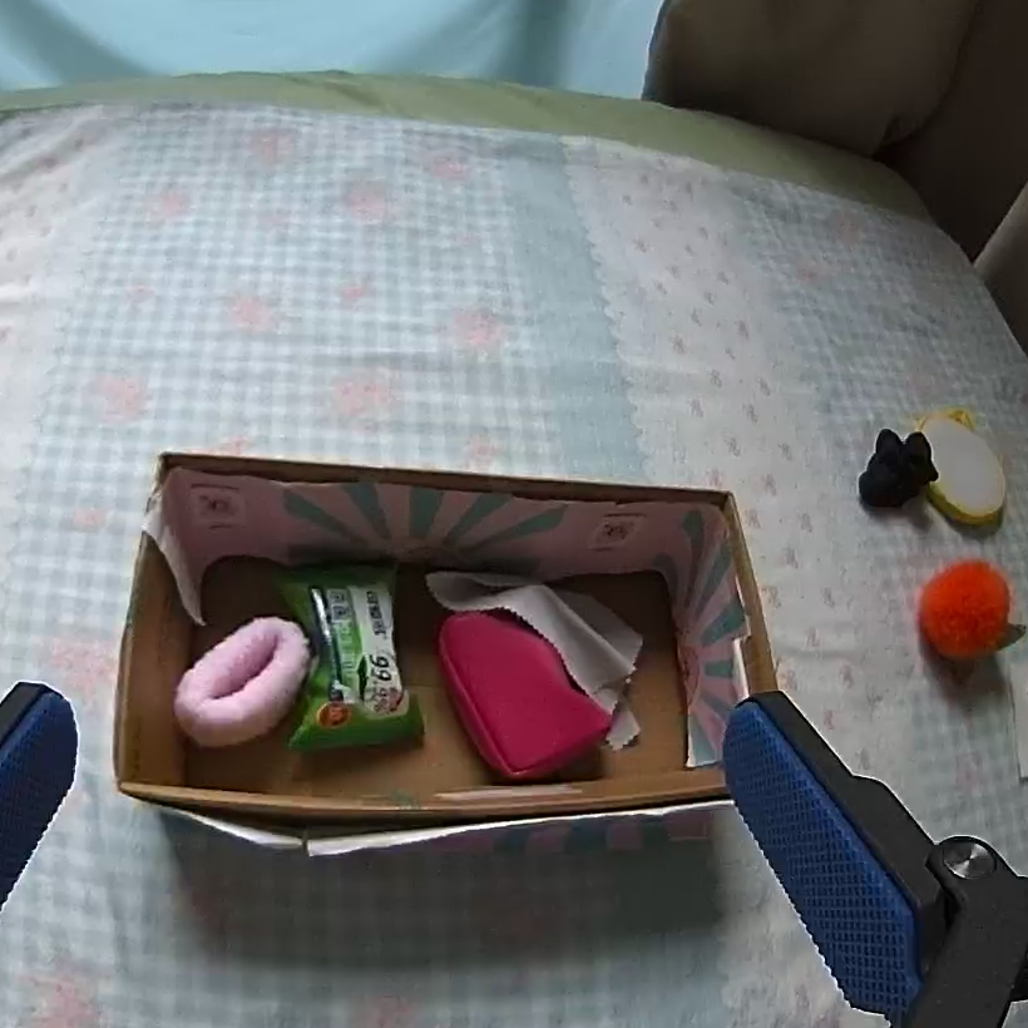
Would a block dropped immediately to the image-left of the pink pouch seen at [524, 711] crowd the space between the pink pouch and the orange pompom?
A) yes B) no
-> B
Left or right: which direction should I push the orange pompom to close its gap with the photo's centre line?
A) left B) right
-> A
